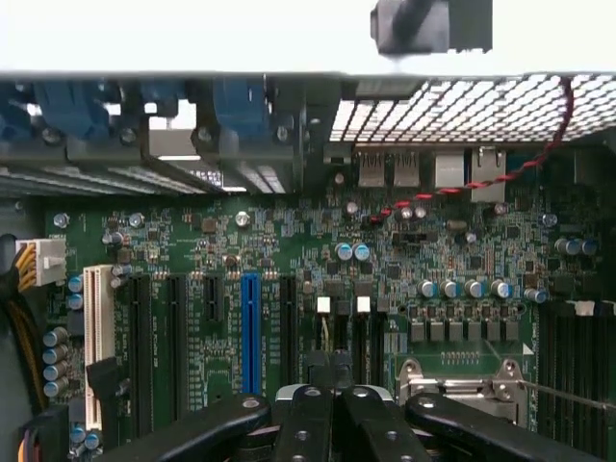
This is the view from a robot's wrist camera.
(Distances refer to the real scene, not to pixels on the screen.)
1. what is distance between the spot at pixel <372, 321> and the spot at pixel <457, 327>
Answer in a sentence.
The estimated distance from the spot at pixel <457, 327> to the spot at pixel <372, 321> is 0.046 m.
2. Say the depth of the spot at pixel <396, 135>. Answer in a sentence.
The spot at pixel <396, 135> is at a depth of 0.161 m.
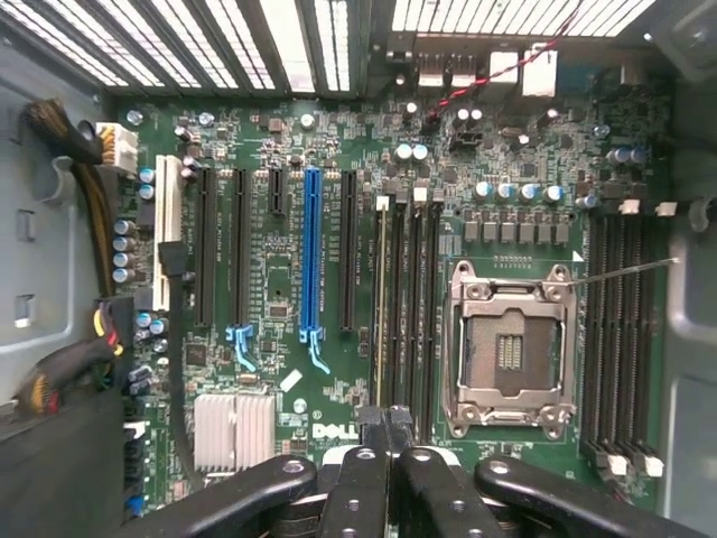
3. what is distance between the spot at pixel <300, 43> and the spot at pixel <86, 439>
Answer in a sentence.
The estimated distance from the spot at pixel <86, 439> to the spot at pixel <300, 43> is 0.205 m.
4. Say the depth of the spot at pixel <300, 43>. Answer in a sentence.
The spot at pixel <300, 43> is at a depth of 0.192 m.
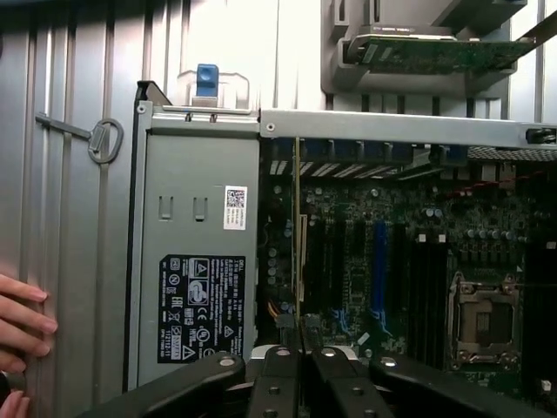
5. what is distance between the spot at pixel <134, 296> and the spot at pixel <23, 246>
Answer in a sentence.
The estimated distance from the spot at pixel <23, 246> to the spot at pixel <134, 296> is 0.245 m.
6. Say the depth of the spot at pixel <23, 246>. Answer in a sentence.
The spot at pixel <23, 246> is at a depth of 0.357 m.
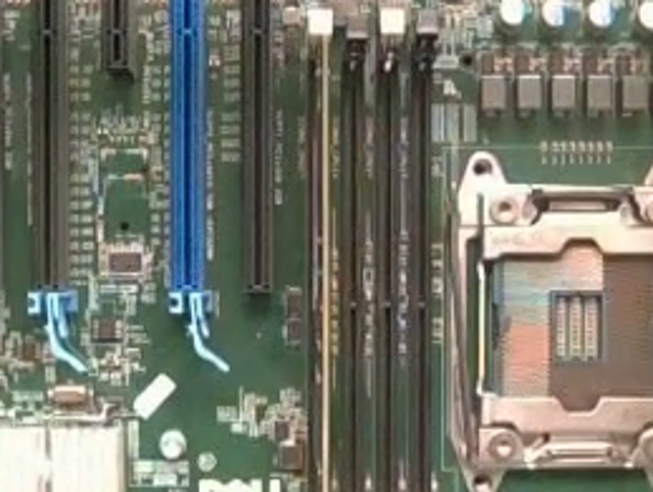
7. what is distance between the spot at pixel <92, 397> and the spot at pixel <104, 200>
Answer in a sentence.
The estimated distance from the spot at pixel <104, 200> to the spot at pixel <92, 397> is 0.059 m.
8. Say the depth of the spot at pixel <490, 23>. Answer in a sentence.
The spot at pixel <490, 23> is at a depth of 0.303 m.
